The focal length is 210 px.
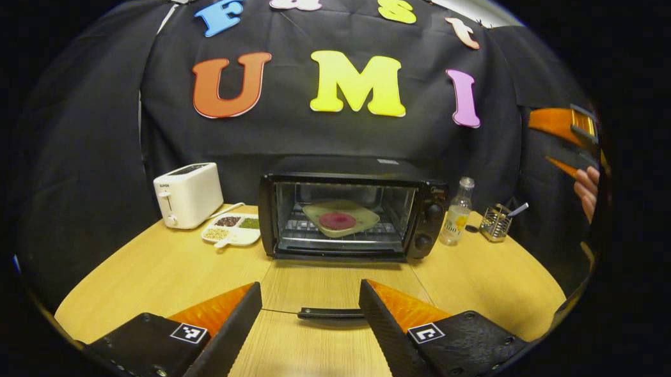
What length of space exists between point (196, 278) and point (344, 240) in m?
0.318

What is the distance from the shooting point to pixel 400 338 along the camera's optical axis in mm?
66

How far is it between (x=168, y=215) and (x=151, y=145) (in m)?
0.455

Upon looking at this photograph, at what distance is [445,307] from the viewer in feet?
0.863

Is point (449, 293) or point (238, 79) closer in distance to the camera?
point (449, 293)

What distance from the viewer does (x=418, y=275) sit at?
1.174ft

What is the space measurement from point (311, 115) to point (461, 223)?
22.86 inches

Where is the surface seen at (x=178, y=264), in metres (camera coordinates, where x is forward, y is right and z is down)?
(0.312, -0.333, 0.184)

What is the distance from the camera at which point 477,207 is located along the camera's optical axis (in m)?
0.773

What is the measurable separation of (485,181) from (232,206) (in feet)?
3.439

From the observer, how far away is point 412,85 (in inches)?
24.80

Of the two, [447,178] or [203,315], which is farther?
[447,178]

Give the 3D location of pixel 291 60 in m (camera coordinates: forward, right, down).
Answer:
(0.591, -0.141, -0.531)

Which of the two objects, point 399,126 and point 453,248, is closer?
point 453,248

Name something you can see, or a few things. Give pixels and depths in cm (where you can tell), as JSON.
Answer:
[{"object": "wooden table", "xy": [162, 271], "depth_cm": 27.4}, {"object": "small divided dish", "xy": [231, 229], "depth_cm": 46.3}, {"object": "pale plate", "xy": [340, 217], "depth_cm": 46.7}, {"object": "wire cup", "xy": [495, 223]}]

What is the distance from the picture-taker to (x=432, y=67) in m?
0.597

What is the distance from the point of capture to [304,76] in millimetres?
613

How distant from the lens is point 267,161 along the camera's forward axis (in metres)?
0.666
